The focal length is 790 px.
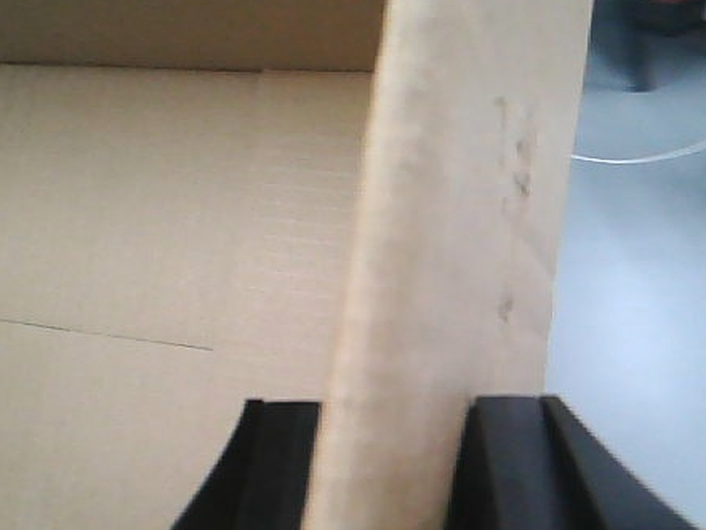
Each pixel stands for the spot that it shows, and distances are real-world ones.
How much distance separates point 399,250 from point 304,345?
0.830ft

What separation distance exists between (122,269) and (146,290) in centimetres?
1.6

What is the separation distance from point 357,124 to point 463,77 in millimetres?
242

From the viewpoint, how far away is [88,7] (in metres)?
0.308

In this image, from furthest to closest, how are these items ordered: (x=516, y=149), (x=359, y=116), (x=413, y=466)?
(x=359, y=116) → (x=516, y=149) → (x=413, y=466)

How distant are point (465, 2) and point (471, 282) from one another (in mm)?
38

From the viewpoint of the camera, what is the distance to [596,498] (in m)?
0.083

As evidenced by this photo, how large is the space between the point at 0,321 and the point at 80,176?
0.077 m

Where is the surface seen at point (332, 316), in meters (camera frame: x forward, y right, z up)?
(0.330, -0.008, -0.021)

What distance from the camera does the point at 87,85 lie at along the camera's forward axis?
390 mm

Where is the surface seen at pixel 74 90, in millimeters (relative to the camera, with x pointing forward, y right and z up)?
(391, -134, 85)

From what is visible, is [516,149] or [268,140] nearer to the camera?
[516,149]

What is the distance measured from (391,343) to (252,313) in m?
0.267

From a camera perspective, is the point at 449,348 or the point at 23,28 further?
the point at 23,28

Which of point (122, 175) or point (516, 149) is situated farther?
point (122, 175)

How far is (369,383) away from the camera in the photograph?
0.261 feet

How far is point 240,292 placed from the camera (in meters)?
0.348

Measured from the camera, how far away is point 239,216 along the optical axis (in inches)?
13.91

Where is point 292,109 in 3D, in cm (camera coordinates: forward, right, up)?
(35.3, -2.7, 6.9)

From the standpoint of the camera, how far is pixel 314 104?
0.350 metres

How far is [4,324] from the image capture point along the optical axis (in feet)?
1.257

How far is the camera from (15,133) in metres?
0.395

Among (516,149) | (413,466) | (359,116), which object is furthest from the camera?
(359,116)
